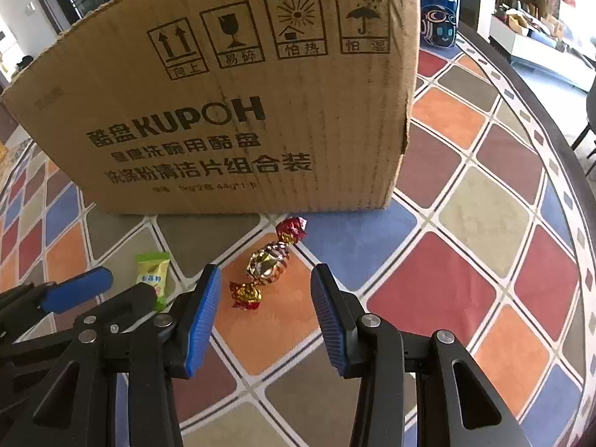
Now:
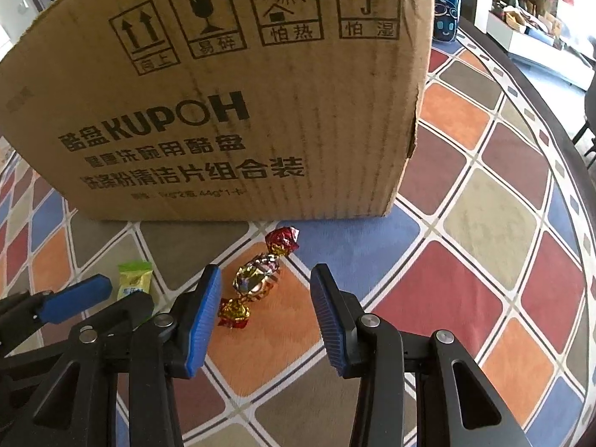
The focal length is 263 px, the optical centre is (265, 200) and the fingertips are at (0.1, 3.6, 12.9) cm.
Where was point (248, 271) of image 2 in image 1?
[261, 256]
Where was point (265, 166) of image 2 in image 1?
[277, 161]
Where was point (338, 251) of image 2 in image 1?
[340, 241]
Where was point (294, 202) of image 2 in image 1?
[302, 195]
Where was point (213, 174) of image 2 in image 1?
[230, 168]
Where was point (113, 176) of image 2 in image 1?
[136, 170]
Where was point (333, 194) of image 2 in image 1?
[337, 187]
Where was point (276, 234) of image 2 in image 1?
[285, 224]
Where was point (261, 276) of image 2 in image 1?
[272, 261]
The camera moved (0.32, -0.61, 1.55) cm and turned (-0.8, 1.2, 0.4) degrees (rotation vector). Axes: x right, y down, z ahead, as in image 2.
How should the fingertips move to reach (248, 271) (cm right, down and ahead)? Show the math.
Same point in image 1: (261, 256)
Lens distortion: small
With the camera's turn undone = (261, 256) rotated by (0.8, -1.2, -0.4) degrees = (256, 252)
Shift in y = 252 - 271 = -19 px
Pixels from centre = 252 - 200 = 52 px
Depth = (focal length × move down - pixels from centre × move ahead) / shift = (263 × (-0.61) - 52 × 1.55) / (-19) = (-160.43 - 80.6) / (-19) = -241.03 / (-19) = 12.7 cm
Right of the camera = (x - centre x) × depth / focal length = (248 - 265) × 12.7 / 263 = -0.8 cm
Down from the camera = (y - centre y) × depth / focal length = (271 - 200) × 12.7 / 263 = 3.4 cm
Offset = (right, down, depth) - fingertips = (-0.8, 3.4, 12.7) - (0.1, 3.6, 12.9) = (-0.9, -0.2, -0.2) cm
If I closed now, would that point be between the fingertips? yes
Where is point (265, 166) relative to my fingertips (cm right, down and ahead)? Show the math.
Same point in image 1: (277, 161)
Lens distortion: small
With the camera's turn undone = (277, 161) rotated by (0.8, -1.2, -0.4) degrees = (271, 157)
Shift in y = 157 - 166 = -9 px, too small to triangulate
Depth ≈ 11.0 cm
Right of the camera = (x - centre x) × depth / focal length = (265 - 265) × 11.0 / 263 = 0.0 cm
Down from the camera = (y - centre y) × depth / focal length = (166 - 200) × 11.0 / 263 = -1.4 cm
Offset = (right, down, depth) - fingertips = (0.0, -1.4, 11.0) - (0.1, 3.6, 12.9) = (-0.1, -5.0, -1.9) cm
If I closed now, would that point be between the fingertips? no
